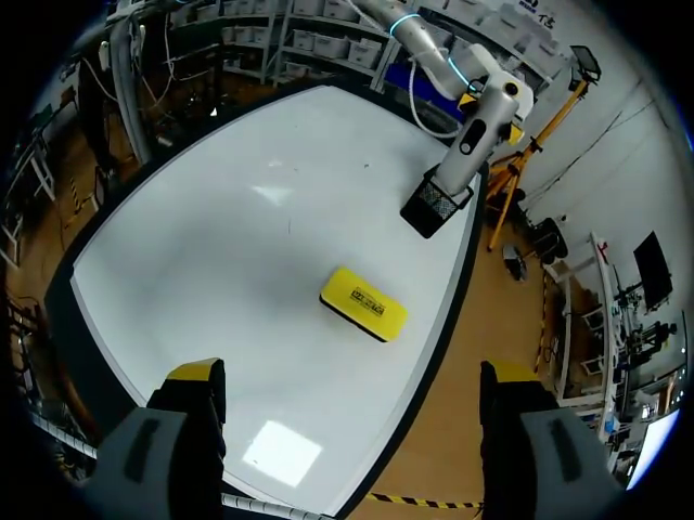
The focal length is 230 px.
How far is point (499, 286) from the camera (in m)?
1.51
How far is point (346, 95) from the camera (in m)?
0.58
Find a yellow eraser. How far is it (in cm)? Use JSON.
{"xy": [348, 293], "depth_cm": 28.0}
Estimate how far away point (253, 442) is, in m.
0.19
